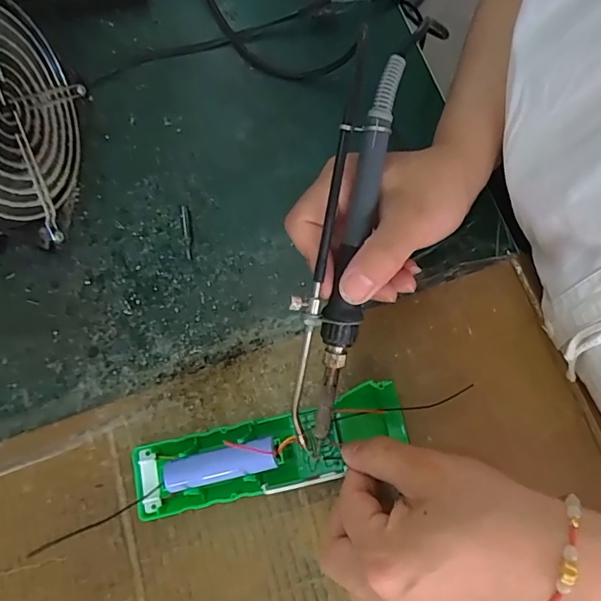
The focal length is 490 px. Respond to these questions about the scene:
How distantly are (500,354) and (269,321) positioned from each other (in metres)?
0.15

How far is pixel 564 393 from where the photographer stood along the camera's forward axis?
0.28 meters

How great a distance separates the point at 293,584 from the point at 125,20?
418 mm

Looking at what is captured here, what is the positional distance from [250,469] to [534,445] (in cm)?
16.7

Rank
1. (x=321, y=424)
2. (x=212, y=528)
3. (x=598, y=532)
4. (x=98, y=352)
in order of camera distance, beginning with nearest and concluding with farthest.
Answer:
(x=598, y=532) → (x=321, y=424) → (x=212, y=528) → (x=98, y=352)

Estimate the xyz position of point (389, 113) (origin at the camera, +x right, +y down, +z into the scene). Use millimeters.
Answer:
(45, -92, 235)

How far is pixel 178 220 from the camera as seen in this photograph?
0.36 m

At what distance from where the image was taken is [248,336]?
1.096 feet

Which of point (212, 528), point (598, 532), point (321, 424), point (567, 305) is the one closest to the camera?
point (598, 532)

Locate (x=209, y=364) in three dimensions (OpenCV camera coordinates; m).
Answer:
(-0.057, 0.042, 0.330)

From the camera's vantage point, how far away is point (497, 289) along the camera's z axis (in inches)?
12.15

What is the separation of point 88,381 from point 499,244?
28.8cm

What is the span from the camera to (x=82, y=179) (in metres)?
0.37

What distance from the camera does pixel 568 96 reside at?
20.8 cm

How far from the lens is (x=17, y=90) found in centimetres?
31.3

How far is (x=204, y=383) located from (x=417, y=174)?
186 millimetres

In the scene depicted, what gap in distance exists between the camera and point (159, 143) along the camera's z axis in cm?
37.7

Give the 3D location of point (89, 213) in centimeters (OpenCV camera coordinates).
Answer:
(-14.7, -6.2, 37.0)

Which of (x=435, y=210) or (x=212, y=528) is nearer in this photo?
(x=435, y=210)

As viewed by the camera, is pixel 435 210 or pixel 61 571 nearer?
pixel 435 210

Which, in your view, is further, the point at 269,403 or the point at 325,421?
the point at 269,403

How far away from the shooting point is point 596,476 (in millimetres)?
260

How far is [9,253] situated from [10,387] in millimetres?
91
